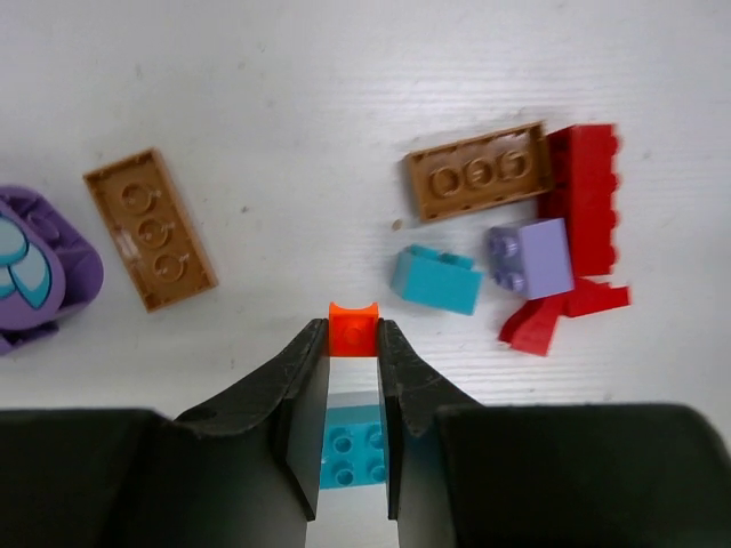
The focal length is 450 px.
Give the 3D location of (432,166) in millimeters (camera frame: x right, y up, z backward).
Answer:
(29, 52, -202)

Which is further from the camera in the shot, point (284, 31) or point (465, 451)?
point (284, 31)

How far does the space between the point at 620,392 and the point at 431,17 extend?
21.0cm

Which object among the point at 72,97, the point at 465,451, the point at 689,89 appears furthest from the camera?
the point at 689,89

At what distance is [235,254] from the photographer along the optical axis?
20.6 centimetres

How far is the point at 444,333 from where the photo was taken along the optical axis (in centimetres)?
22.1

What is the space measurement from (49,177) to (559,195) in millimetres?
225

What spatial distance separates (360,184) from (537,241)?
82 millimetres

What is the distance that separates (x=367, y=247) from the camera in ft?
0.69

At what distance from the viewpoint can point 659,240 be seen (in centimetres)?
22.6

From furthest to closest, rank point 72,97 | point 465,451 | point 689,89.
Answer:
1. point 689,89
2. point 72,97
3. point 465,451

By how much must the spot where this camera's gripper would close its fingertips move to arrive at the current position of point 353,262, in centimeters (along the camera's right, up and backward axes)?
(-0.1, 2.5, -6.2)

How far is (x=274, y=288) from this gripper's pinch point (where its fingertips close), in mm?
72

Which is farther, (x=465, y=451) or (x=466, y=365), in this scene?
(x=466, y=365)

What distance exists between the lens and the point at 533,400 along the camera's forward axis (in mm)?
231

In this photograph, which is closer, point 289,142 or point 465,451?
point 465,451

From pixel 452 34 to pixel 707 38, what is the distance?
126 millimetres

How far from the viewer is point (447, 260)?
194 millimetres

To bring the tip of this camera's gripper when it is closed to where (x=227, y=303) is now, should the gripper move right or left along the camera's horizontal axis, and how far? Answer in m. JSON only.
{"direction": "left", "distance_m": 0.060}

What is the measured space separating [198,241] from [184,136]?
0.155ft

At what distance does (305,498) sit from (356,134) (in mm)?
162

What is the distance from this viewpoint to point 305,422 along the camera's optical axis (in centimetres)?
8.4

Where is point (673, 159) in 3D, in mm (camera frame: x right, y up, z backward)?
(152, 61, -221)

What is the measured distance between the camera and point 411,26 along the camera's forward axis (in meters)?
0.20

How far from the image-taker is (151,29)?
7.46 inches

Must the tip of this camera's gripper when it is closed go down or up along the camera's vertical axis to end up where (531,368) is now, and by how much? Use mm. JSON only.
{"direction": "down", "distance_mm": 29}

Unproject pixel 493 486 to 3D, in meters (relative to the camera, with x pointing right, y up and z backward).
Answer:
(0.008, -0.014, -0.030)
